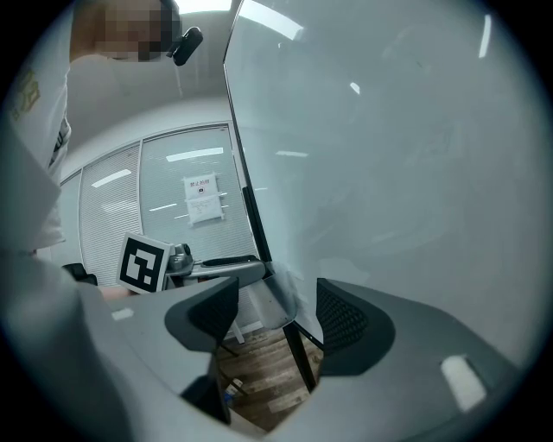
Prompt: how far away is point [219, 120] from the camera in this shot
Use centimetres.
Response: 127.5cm

Prompt: Which is further into the scene, point [185, 174] or point [369, 149]?
Response: point [185, 174]

Prompt: Which sits in front relative to the camera, point [364, 276] or point [309, 214]?
Response: point [364, 276]

Prompt: From this vantage point, how far off is point [220, 205] in centimetres?
Response: 120.1cm

